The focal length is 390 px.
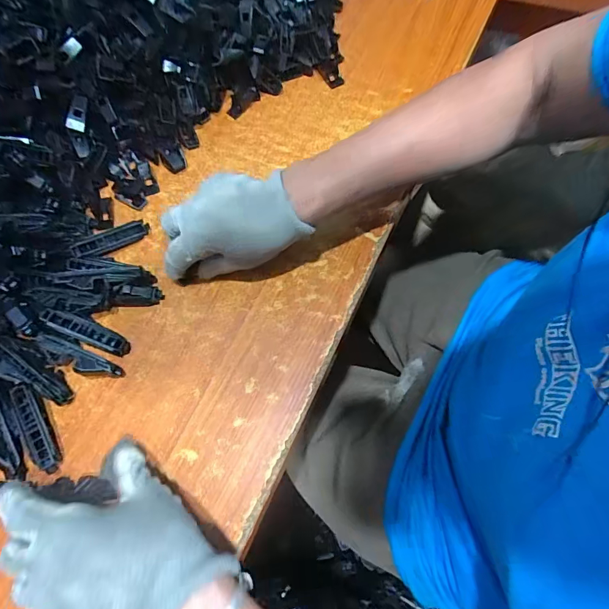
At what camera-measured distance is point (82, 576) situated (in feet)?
0.755

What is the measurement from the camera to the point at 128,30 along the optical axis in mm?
433

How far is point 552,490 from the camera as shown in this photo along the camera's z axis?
221mm

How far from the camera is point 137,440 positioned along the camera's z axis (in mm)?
337

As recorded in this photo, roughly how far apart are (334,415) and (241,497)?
0.143 m

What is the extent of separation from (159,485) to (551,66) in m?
0.419

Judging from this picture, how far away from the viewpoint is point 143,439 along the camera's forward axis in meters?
0.337

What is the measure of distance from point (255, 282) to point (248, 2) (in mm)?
353

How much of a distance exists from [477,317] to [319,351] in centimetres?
18.8

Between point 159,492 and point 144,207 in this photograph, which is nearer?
point 159,492

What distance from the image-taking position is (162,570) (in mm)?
231

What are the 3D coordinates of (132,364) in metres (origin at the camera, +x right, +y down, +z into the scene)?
(-0.160, 0.056, 0.366)

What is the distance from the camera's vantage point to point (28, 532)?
246mm

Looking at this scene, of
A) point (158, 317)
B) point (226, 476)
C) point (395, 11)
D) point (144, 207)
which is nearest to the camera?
point (226, 476)

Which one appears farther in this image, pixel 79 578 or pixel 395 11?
pixel 395 11

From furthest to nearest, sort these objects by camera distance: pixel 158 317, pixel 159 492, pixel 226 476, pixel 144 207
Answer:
1. pixel 144 207
2. pixel 158 317
3. pixel 226 476
4. pixel 159 492

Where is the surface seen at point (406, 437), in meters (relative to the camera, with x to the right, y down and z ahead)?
(0.105, 0.137, 0.405)

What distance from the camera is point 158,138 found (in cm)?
44.4

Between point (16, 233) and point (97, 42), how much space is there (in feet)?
0.762

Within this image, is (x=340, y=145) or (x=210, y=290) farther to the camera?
(x=210, y=290)

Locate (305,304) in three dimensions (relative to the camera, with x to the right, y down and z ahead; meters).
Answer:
(0.001, 0.000, 0.372)

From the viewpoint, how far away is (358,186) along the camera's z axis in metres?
0.327

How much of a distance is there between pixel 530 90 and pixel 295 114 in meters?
0.259
